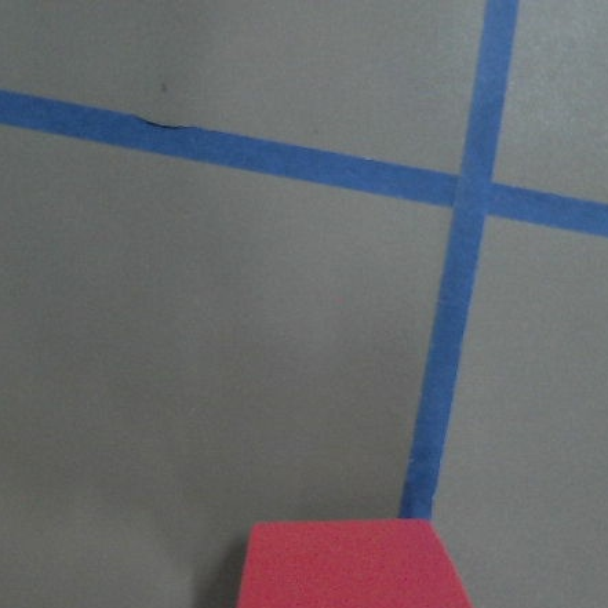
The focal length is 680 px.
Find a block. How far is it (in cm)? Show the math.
Pixel: (332, 592)
Endpoints: (240, 590), (465, 590)
Span in the image = 465 - 240 = 225 px
Real span ≈ 5.2 cm
Depth = focal length × real span / span in the image = 680 × 5.2 / 225 = 15.7 cm
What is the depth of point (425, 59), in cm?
20.6
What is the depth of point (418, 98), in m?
0.21
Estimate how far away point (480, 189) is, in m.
0.21
